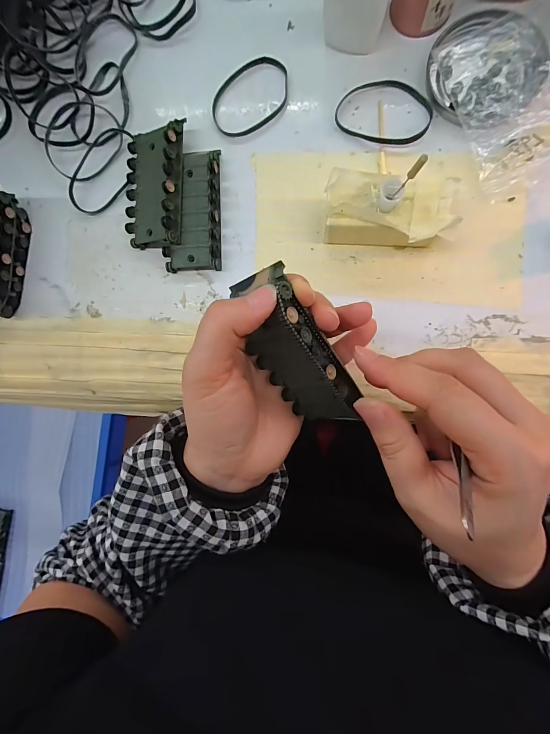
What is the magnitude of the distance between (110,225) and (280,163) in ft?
0.491

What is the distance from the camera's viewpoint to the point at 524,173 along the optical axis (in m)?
0.234

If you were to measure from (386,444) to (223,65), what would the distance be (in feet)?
1.031

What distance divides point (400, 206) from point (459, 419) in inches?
5.94

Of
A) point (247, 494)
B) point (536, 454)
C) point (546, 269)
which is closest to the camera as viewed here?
point (536, 454)

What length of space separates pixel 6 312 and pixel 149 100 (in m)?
0.212

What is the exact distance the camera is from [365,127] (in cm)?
25.7

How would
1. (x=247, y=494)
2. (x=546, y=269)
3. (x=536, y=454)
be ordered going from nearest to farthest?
(x=536, y=454)
(x=247, y=494)
(x=546, y=269)

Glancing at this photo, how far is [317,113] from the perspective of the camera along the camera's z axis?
26.2 cm

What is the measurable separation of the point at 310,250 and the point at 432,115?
130mm

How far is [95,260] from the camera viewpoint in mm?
283

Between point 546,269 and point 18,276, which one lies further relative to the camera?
point 18,276

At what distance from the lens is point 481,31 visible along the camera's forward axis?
0.790ft

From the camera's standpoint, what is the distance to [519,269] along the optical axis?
24.1cm

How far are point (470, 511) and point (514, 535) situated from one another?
18mm

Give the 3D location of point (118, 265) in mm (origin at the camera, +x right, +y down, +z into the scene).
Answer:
(-132, -85, 282)

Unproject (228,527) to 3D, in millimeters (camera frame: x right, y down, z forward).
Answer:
(-25, 88, 185)

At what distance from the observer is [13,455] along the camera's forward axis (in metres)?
0.607

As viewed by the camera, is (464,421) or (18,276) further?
(18,276)

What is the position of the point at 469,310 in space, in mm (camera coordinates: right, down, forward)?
(141, -41, 244)

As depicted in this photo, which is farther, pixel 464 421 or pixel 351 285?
pixel 351 285

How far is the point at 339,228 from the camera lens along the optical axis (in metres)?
0.229

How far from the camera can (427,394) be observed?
14.6 centimetres
